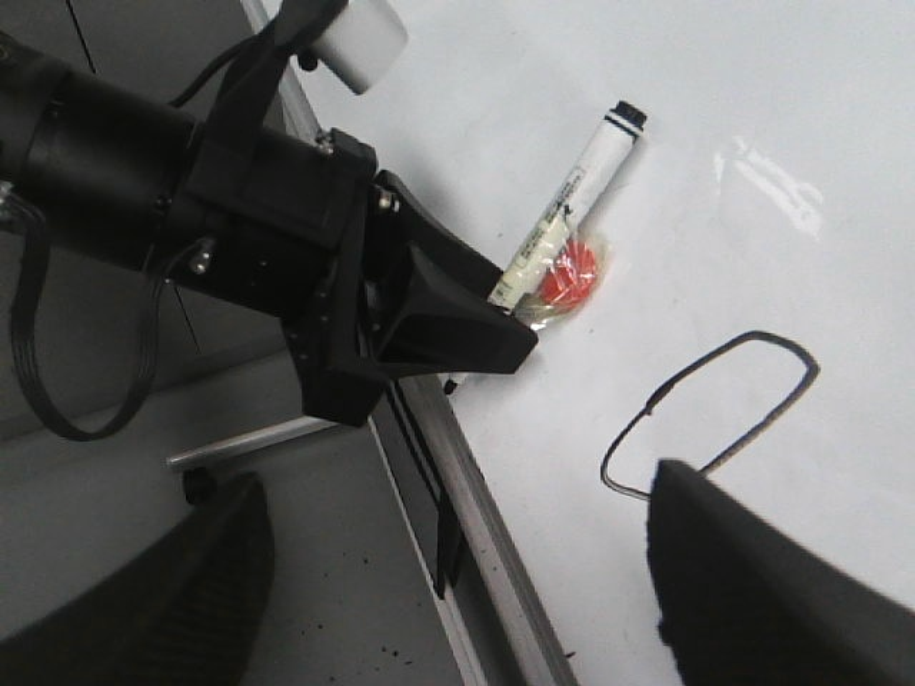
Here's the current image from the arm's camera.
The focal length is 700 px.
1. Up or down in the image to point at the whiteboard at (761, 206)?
up
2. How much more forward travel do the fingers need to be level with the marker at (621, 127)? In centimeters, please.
approximately 17.0 centimetres
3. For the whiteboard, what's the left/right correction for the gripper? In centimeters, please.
right by 10.1 centimetres
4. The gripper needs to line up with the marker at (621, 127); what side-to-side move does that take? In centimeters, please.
right by 6.0 centimetres
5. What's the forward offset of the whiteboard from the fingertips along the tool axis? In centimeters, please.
approximately 13.5 centimetres
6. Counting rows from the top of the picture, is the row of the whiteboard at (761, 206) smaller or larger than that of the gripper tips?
smaller
